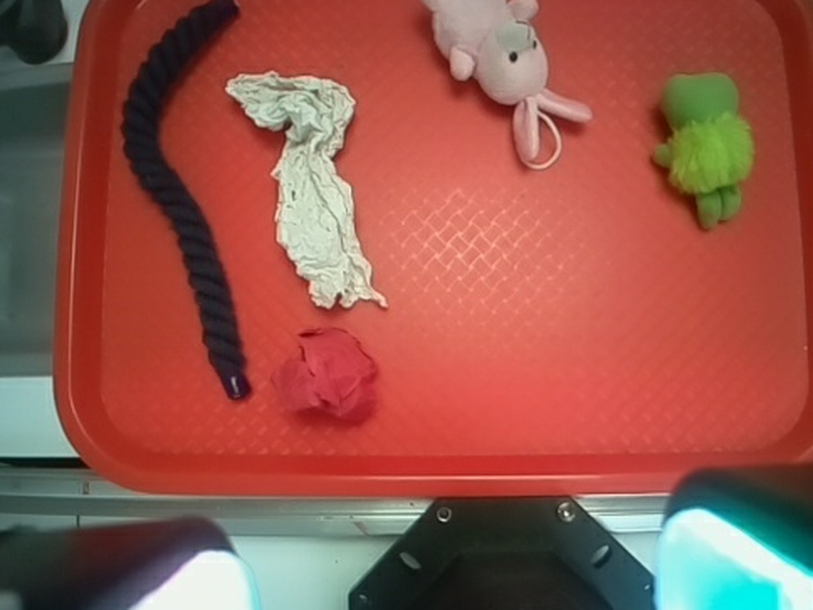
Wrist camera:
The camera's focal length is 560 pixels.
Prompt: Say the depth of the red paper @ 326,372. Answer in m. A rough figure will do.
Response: ~0.24m.

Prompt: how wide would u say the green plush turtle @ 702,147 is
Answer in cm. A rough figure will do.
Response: ~5cm.

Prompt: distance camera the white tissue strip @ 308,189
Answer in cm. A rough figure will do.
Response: ~27cm.

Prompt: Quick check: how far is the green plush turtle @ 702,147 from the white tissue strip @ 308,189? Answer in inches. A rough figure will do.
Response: ~8in.

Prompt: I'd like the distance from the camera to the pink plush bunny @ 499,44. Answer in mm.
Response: ~256mm.

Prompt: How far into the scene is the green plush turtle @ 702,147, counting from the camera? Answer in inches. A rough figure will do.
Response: ~10in.

